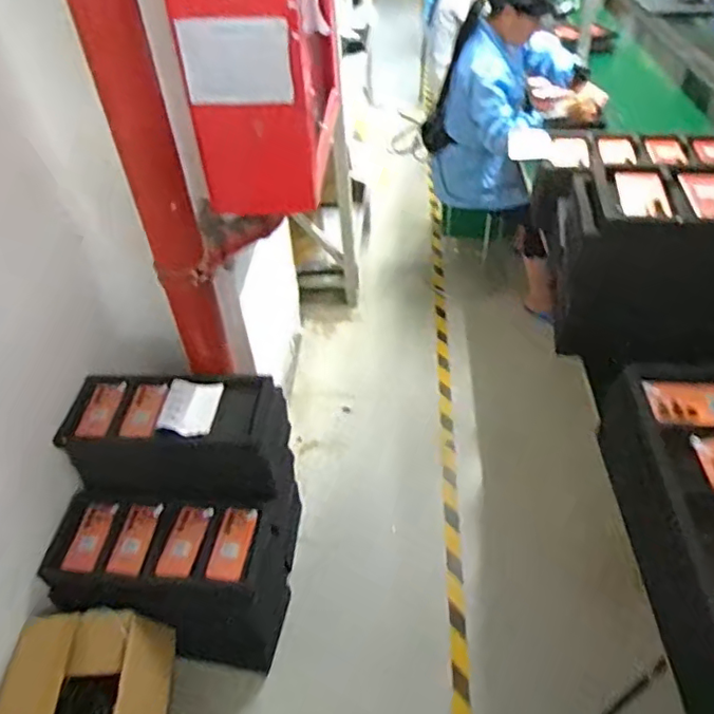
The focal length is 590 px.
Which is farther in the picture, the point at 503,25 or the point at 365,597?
the point at 503,25

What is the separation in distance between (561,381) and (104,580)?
2160 mm

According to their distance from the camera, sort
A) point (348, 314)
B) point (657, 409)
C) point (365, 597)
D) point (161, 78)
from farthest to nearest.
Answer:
point (348, 314), point (365, 597), point (161, 78), point (657, 409)

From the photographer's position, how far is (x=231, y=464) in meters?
1.425

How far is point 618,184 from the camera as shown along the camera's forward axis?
3.789ft

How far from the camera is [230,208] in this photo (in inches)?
56.66

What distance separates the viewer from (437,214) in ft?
9.443

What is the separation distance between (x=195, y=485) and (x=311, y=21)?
3.892ft

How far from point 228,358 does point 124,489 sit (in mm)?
404

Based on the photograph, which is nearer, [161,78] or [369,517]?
[161,78]

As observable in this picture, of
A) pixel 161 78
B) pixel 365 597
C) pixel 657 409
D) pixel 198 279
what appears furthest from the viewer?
pixel 365 597

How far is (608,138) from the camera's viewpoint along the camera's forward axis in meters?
1.633

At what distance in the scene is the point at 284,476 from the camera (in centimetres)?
151.9

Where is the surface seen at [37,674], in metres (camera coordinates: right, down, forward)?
(-0.656, 0.651, 1.215)

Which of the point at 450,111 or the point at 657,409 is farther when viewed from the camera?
the point at 450,111

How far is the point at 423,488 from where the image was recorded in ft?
6.132

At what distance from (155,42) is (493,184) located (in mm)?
1418

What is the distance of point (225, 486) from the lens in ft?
4.651

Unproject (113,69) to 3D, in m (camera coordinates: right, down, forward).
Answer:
(-0.463, -0.548, 1.127)

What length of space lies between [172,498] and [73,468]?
27.8 cm

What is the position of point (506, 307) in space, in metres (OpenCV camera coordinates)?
(0.716, -0.235, 2.836)

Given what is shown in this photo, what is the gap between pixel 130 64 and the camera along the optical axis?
1.132m

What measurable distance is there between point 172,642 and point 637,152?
1.666 metres
